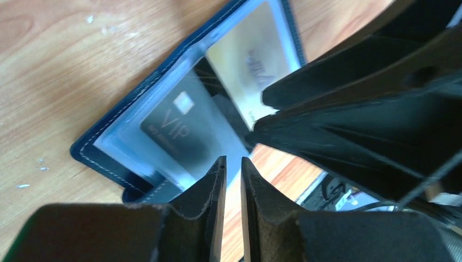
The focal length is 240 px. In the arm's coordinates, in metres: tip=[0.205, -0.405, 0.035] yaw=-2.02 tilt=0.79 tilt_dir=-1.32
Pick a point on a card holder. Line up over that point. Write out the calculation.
Card holder: pixel (180, 122)
Spot straight below the gripper: (218, 150)
Error right in the image: about -0.026 m
Error up in the image: about 0.027 m
Image right, in the arm's axes = (cos(yaw), sin(yaw)) = (cos(-2.02), sin(-2.02)) = (-0.434, -0.901)
Image up, in the arm's axes = (-sin(yaw), cos(yaw)) = (0.901, -0.434)
Move = error right * image right + error up * image up = -0.026 * (-0.434, -0.901) + 0.027 * (0.901, -0.434) = (0.036, 0.012) m
Target = tip + move = (0.205, -0.405) + (0.036, 0.012) = (0.241, -0.393) m
Distance to move = sqrt(0.036^2 + 0.012^2) = 0.038 m
Lined up before the move (within 0.02 m)? 0.038 >= 0.02, so no
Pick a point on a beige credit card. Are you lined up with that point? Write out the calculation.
Beige credit card: pixel (245, 57)
Spot straight below the gripper: (218, 150)
Error right in the image: about 0.022 m
Error up in the image: about 0.060 m
Image right, in the arm's axes = (cos(yaw), sin(yaw)) = (cos(-2.02), sin(-2.02)) = (-0.434, -0.901)
Image up, in the arm's axes = (-sin(yaw), cos(yaw)) = (0.901, -0.434)
Move = error right * image right + error up * image up = 0.022 * (-0.434, -0.901) + 0.060 * (0.901, -0.434) = (0.045, -0.046) m
Target = tip + move = (0.205, -0.405) + (0.045, -0.046) = (0.250, -0.451) m
Distance to move = sqrt(0.045^2 + (-0.046)^2) = 0.064 m
Lined up (within 0.02 m)? 0.064 >= 0.02, so no
